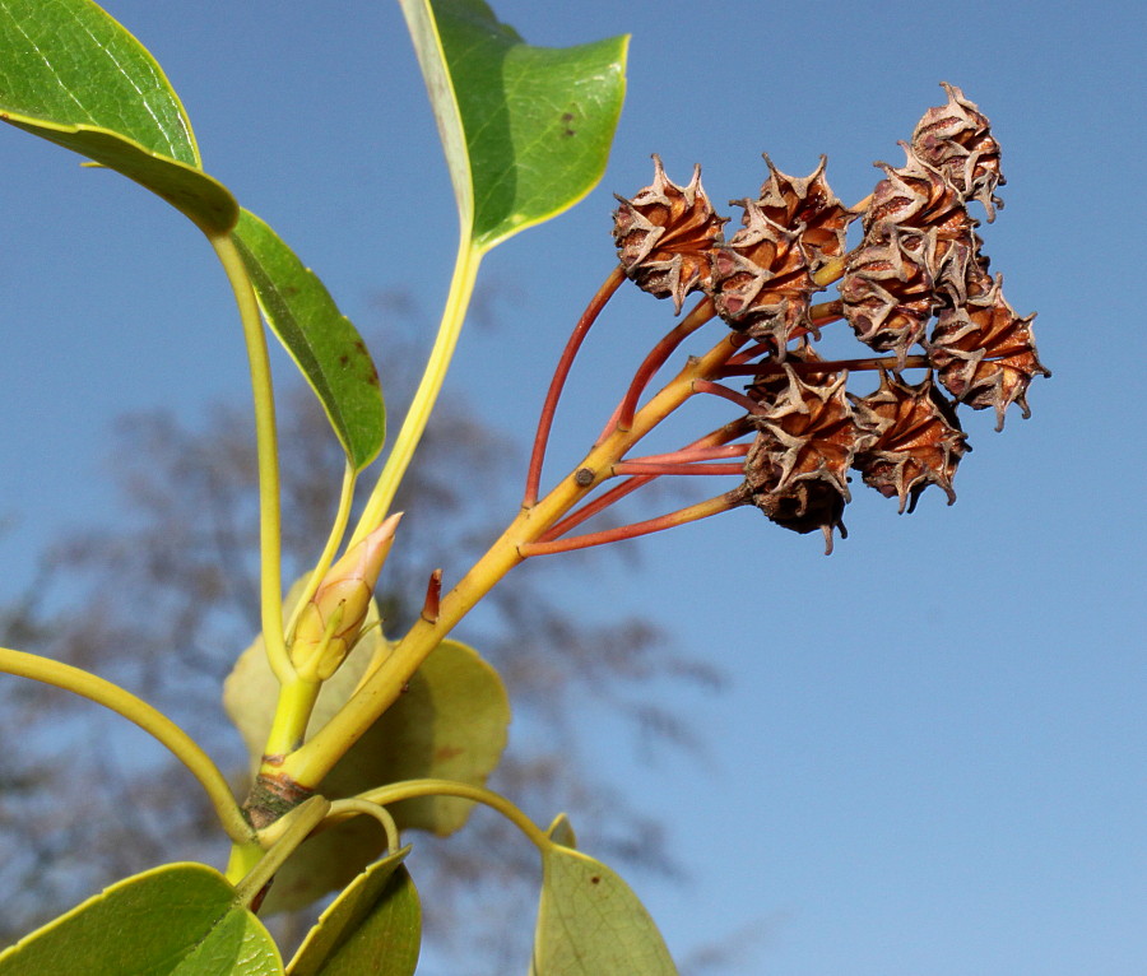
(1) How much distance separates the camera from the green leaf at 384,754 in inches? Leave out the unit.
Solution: 7.2
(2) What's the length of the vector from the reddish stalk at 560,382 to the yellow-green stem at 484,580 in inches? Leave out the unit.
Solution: 0.7
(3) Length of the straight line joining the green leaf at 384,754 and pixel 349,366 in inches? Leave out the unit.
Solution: 1.7
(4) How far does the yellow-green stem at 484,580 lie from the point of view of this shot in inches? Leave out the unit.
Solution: 5.8
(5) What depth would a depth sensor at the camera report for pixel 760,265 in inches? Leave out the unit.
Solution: 5.4
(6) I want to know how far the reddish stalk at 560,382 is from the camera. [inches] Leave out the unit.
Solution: 5.9
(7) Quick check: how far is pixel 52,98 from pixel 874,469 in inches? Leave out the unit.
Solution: 2.9
